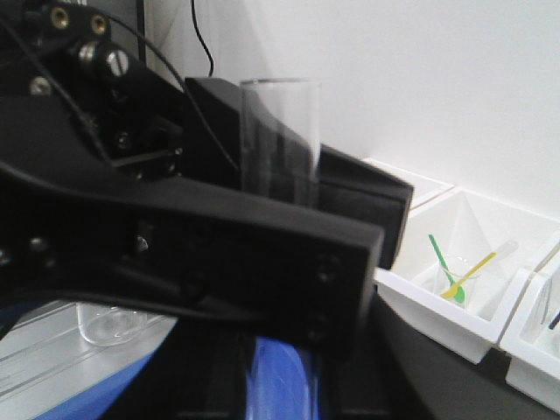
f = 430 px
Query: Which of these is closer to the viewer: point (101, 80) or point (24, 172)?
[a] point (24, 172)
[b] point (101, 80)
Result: [a] point (24, 172)
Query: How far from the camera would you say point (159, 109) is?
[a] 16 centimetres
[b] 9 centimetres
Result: [a] 16 centimetres
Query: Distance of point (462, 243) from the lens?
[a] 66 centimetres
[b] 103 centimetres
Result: [a] 66 centimetres
